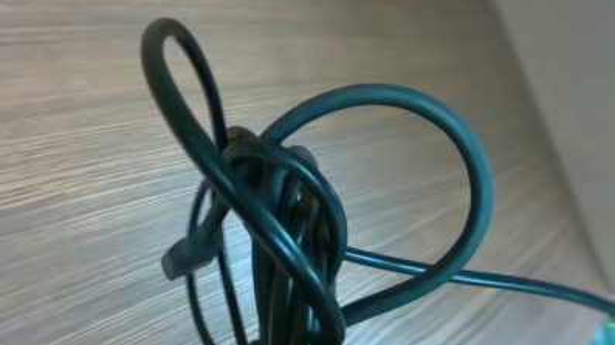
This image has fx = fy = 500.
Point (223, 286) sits 34.7 centimetres from the camera.
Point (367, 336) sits 43.8 centimetres from the camera.
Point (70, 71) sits 33.1 centimetres from the camera.
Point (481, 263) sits 60.1 centimetres from the camera.
